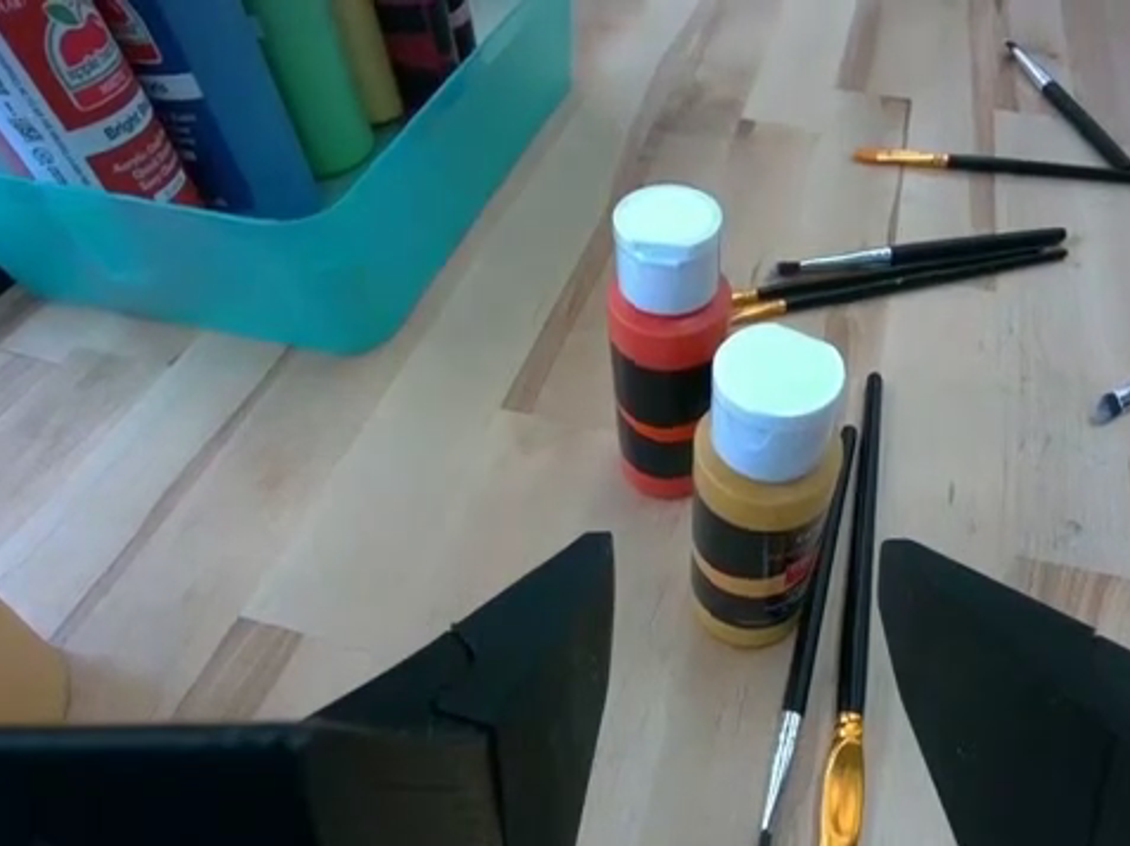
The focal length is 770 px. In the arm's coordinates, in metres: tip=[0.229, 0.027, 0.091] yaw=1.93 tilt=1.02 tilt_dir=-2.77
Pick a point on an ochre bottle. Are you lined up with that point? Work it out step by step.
Ochre bottle: pixel (763, 439)
Going straight down, the gripper lands at: (726, 782)
Error right in the picture: about 0.007 m
Error up in the picture: about 0.044 m
Picture right, in the arm's axes = (cos(yaw), sin(yaw)) = (cos(1.93), sin(1.93)) = (-0.352, 0.936)
Picture up, in the arm's axes = (-sin(yaw), cos(yaw)) = (-0.936, -0.352)
Move = error right * picture right + error up * picture up = 0.007 * (-0.352, 0.936) + 0.044 * (-0.936, -0.352) = (-0.044, -0.009) m
Target = tip + move = (0.229, 0.027) + (-0.044, -0.009) = (0.185, 0.018) m
Distance to move = sqrt((-0.044)^2 + (-0.009)^2) = 0.045 m
Lined up (within 0.02 m)? 0.045 >= 0.02, so no
